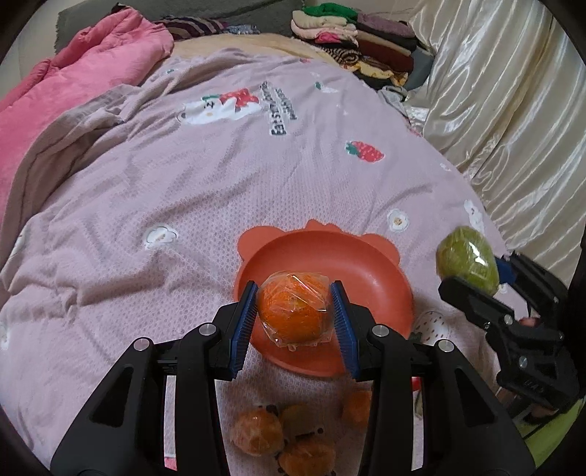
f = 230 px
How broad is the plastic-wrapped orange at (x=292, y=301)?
32 millimetres
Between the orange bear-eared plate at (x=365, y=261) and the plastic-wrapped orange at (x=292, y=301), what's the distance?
144 millimetres
